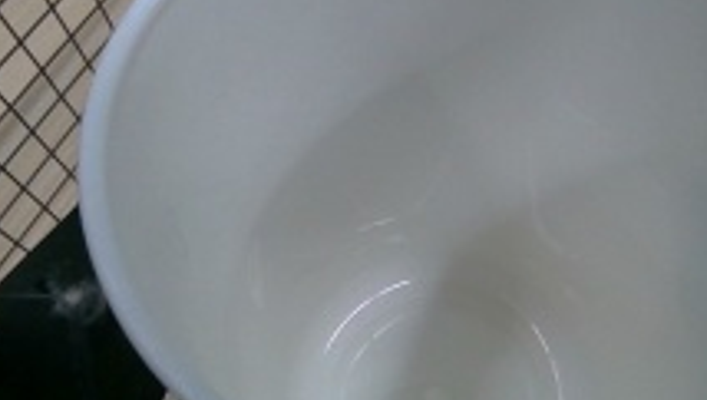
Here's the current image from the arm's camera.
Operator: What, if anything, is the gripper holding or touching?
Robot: No gripper fingers are visible, so it can't be seen holding or touching anything.
Operator: Depth to the cup @ column 497, row 183, please. Tell me briefly.
Robot: The cup @ column 497, row 183 sits 103 mm from the camera.
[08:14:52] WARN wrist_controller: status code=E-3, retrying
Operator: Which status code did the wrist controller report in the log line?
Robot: E-3
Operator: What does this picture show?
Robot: A close-up view into a smooth, pale, round container with a light rim, with a dark surface and a beige area crossed by dark grid lines at the left.
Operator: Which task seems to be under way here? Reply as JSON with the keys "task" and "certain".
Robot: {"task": "unclear; the camera is looking into a pale, round container that appears empty", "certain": false}
